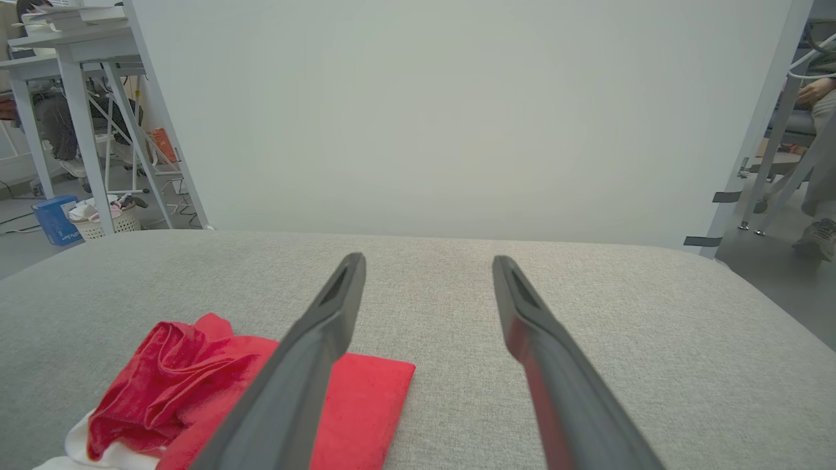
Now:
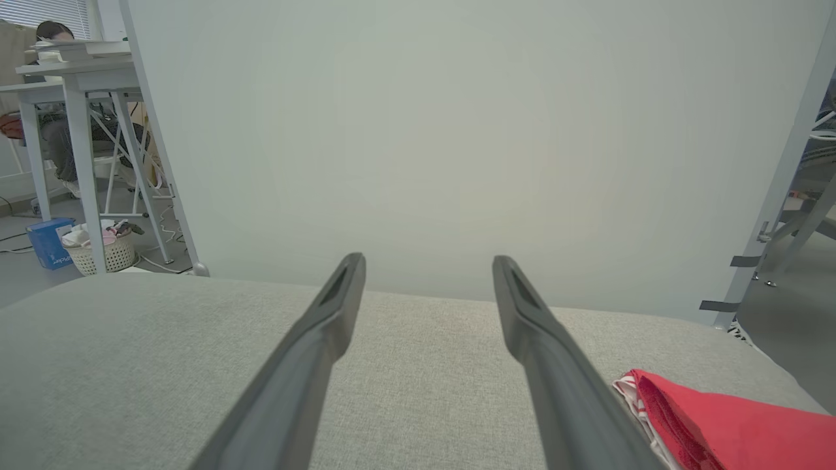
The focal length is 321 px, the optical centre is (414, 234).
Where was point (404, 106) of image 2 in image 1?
[401, 57]
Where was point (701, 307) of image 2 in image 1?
[686, 242]
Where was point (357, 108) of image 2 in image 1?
[355, 62]
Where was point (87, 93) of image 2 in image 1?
[82, 64]
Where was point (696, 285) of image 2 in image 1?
[681, 219]
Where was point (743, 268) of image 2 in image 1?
[724, 204]
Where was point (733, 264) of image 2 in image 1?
[715, 200]
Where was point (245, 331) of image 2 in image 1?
[267, 265]
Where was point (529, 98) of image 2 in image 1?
[521, 44]
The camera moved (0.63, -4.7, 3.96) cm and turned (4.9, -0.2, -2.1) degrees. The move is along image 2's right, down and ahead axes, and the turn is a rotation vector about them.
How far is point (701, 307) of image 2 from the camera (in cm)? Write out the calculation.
Match in image 1: (686, 242)
Lens distortion: too large to triangulate
Estimated depth ≈ 58.3 cm
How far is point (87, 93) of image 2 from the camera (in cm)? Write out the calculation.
Match in image 1: (82, 64)
Lens distortion: too large to triangulate
Estimated depth ≈ 96.3 cm
